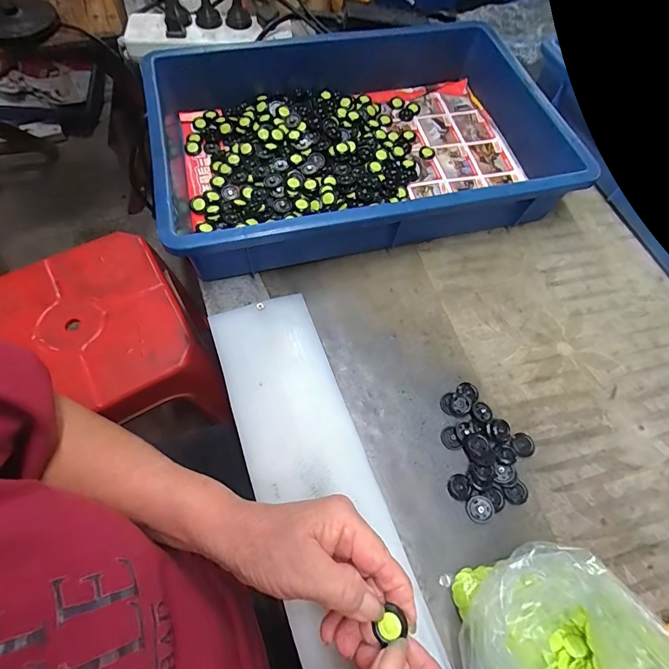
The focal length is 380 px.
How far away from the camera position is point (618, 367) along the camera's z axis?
373mm

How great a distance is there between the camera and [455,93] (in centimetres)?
51.1

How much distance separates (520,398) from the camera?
0.357 m

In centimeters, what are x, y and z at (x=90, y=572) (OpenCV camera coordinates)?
(-11.7, 11.4, 18.5)

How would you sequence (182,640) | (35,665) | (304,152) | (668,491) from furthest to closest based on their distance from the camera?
(304,152)
(668,491)
(182,640)
(35,665)

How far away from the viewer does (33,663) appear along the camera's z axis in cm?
14.8

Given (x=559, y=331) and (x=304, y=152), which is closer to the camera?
(x=559, y=331)

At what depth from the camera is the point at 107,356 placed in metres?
0.532

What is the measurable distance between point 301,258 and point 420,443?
8.34 inches

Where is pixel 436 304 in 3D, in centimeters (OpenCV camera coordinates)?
(10.5, -3.0, 39.6)

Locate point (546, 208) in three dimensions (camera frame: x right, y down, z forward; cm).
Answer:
(22.8, -13.6, 41.3)

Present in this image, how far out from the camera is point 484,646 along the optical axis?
0.775 feet

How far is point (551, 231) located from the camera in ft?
1.452

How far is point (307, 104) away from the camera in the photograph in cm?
46.4

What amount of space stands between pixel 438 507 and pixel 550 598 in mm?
89

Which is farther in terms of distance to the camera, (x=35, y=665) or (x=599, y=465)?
(x=599, y=465)

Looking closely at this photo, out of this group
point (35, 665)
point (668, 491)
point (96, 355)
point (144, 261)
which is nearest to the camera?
point (35, 665)

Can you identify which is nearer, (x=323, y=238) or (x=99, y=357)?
(x=323, y=238)

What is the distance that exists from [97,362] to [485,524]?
20.20 inches

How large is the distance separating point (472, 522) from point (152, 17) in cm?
70.0

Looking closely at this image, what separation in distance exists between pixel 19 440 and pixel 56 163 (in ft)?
4.502

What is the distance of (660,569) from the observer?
11.80 inches

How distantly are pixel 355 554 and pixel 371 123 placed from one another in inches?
18.16
